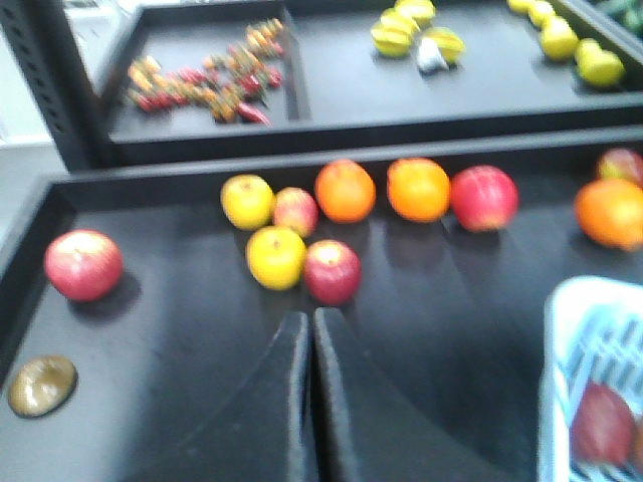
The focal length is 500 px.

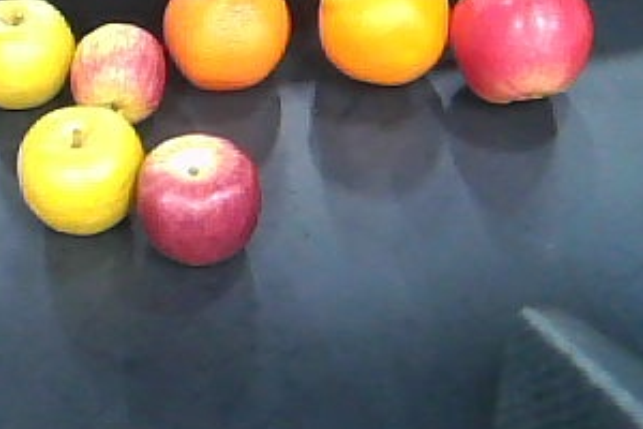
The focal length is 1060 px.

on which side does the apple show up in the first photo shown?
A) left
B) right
A

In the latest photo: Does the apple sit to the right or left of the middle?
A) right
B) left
B

